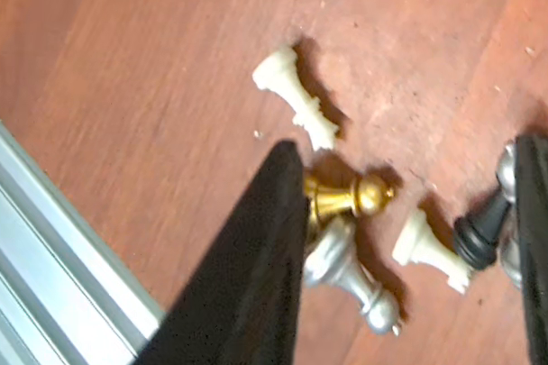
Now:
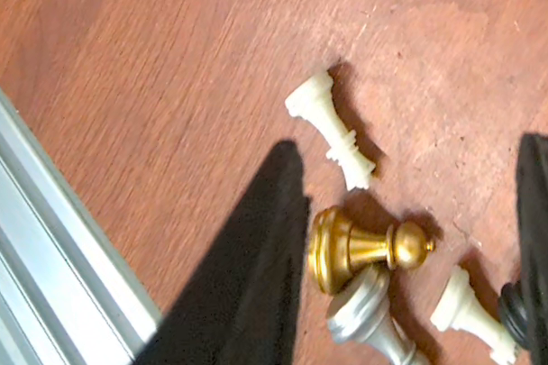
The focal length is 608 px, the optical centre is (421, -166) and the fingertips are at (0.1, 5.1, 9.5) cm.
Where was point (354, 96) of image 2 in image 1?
[317, 67]
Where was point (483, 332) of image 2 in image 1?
[440, 262]
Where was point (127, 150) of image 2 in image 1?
[108, 143]
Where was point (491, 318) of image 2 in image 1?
[446, 249]
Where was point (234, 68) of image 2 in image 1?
[206, 55]
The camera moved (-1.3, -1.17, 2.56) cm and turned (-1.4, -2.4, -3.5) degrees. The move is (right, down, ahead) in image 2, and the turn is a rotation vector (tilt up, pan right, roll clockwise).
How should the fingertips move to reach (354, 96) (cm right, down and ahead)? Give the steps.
In image 1: (317, 67)
Lens distortion: small
Corrected for the turn = (317, 67) rotated by (1.4, 2.4, 3.5) degrees = (331, 43)
Shift in y = 43 - 96 = -53 px
Pixels from centre = 43 - (-166) = 209 px
Depth = (focal length * move down - pixels from centre * move ahead) / shift = (608 * (-1.17) - 209 * 2.56) / (-53) = (-711.36 - 535.04) / (-53) = -1246.4 / (-53) = 23.5 cm
Right of the camera: about -2.6 cm
Down from the camera: about 9.5 cm
Offset = (right, down, depth) - fingertips = (-2.6, 9.5, 23.5) - (0.1, 5.1, 9.5) = (-2.7, 4.4, 14.0) cm
Between the fingers? no
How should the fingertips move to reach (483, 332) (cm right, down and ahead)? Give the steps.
In image 1: (440, 262)
Lens distortion: small
Corrected for the turn = (440, 262) rotated by (1.4, 2.4, 3.5) degrees = (440, 242)
Shift in y = 242 - 332 = -90 px
Pixels from centre = 242 - (-166) = 408 px
Depth = (focal length * move down - pixels from centre * move ahead) / shift = (608 * (-1.17) - 408 * 2.56) / (-90) = (-711.36 - 1044.48) / (-90) = -1755.84 / (-90) = 19.5 cm
Right of the camera: about 2.0 cm
Down from the camera: about 15.0 cm
Offset = (right, down, depth) - fingertips = (2.0, 15.0, 19.5) - (0.1, 5.1, 9.5) = (1.9, 9.9, 10.0) cm
Between the fingers? no
